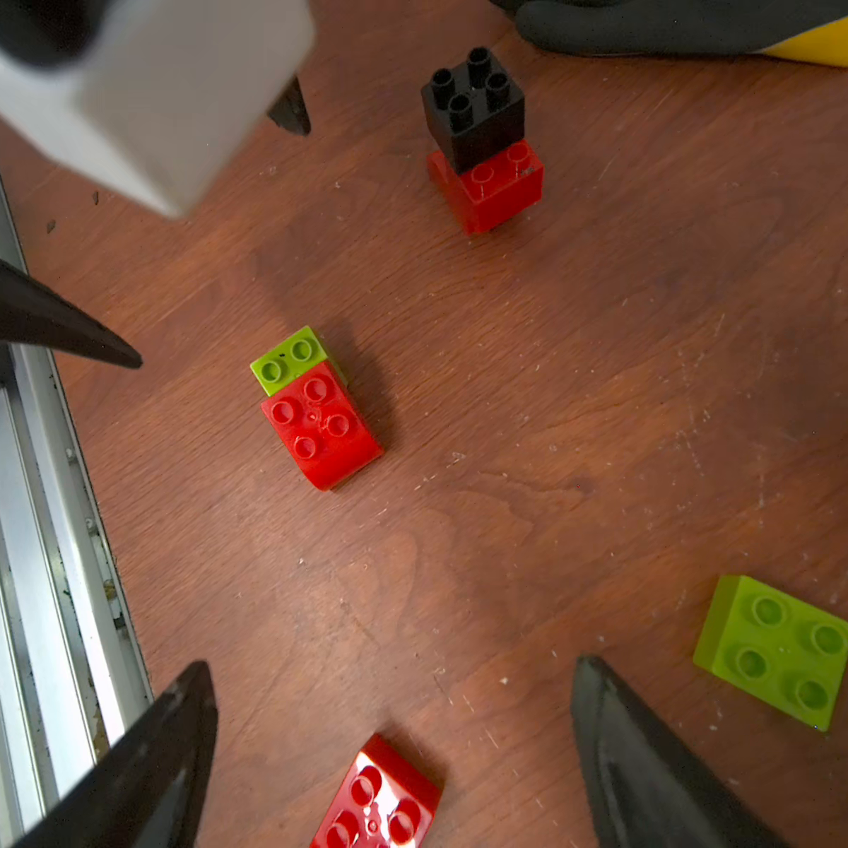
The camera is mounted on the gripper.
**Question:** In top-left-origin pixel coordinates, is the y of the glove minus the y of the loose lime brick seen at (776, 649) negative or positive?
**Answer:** negative

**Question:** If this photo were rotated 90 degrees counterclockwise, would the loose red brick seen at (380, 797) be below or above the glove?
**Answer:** below

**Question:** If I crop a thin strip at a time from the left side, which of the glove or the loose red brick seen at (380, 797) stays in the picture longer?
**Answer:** the glove

